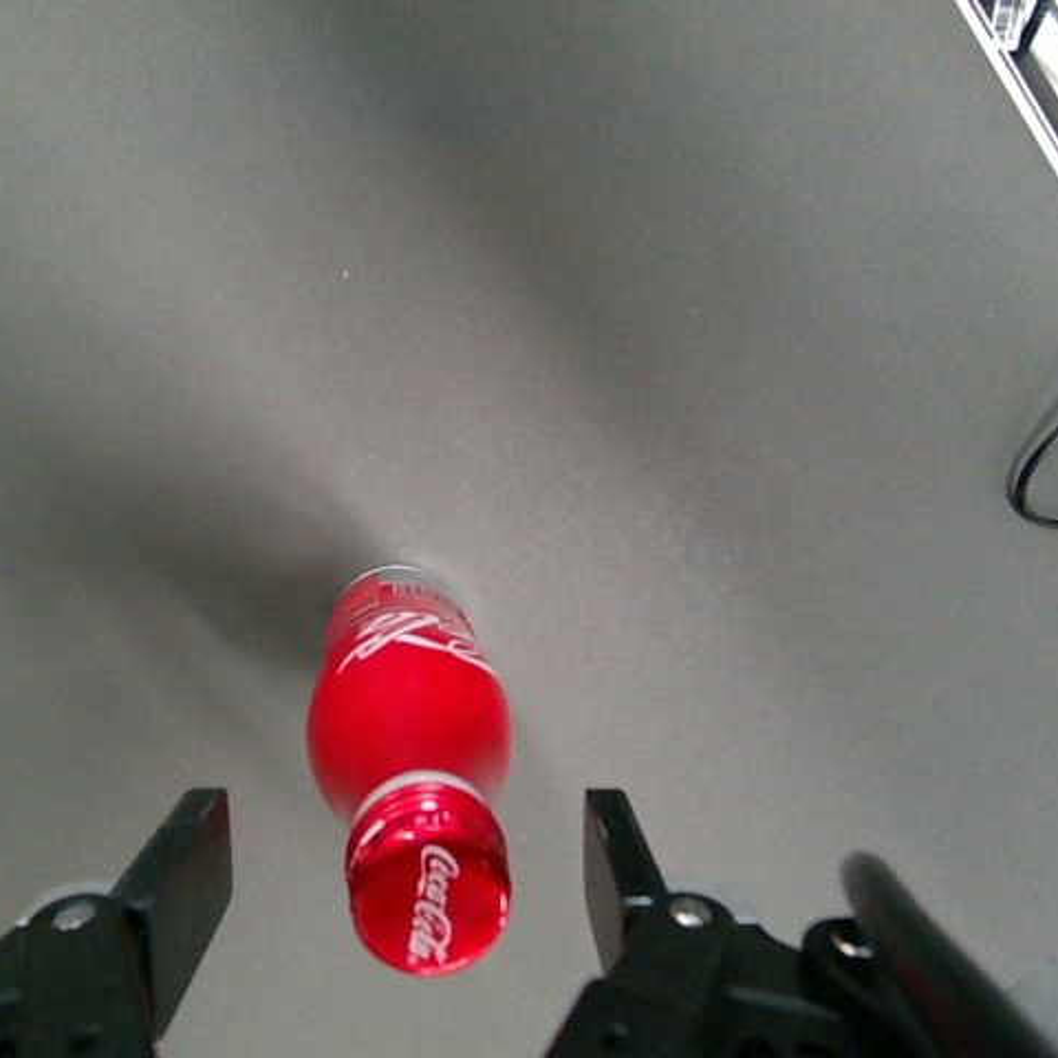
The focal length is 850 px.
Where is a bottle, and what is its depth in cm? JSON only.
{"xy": [406, 721], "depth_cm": 17.6}
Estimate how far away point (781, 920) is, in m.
0.358
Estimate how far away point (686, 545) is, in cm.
33.2
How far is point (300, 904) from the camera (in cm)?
32.9
